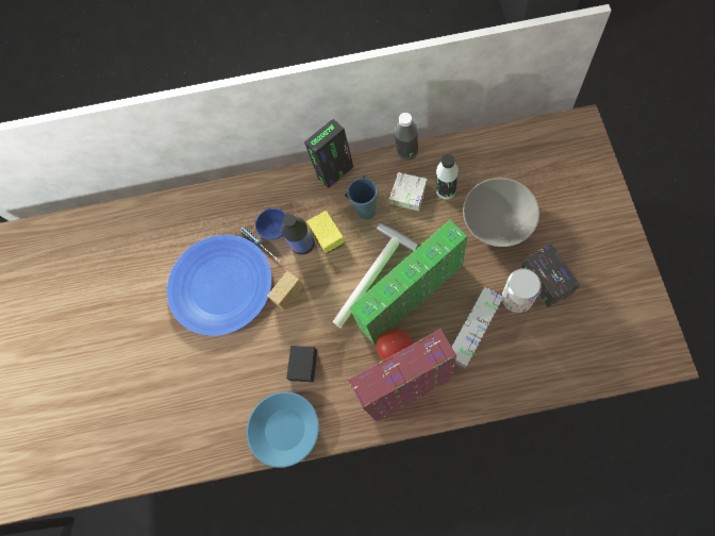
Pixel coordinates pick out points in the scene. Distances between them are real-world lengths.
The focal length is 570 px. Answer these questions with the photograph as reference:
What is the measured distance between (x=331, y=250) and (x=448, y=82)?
53.5 cm

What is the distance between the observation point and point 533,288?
1214 mm

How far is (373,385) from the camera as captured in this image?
1012mm

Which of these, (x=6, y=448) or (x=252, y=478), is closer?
(x=6, y=448)

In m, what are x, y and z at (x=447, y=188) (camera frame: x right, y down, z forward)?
(0.219, -0.193, 1.376)

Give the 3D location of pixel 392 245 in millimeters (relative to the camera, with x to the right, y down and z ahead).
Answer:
(84, -55, 1379)

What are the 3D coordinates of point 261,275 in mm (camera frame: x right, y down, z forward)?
(-233, 19, 1406)

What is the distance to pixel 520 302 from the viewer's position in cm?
122.9

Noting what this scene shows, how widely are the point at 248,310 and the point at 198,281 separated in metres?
0.154

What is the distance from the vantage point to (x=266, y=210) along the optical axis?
1448mm

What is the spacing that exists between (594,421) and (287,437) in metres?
1.153

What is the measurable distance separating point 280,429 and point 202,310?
13.66 inches

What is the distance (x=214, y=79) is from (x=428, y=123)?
1.318 metres

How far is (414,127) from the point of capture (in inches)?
54.22

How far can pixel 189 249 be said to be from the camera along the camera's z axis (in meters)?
1.445

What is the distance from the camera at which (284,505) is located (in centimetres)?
193.2

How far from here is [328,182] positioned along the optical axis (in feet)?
4.774

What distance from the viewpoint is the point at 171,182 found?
1705 millimetres

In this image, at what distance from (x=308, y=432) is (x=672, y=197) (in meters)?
1.708
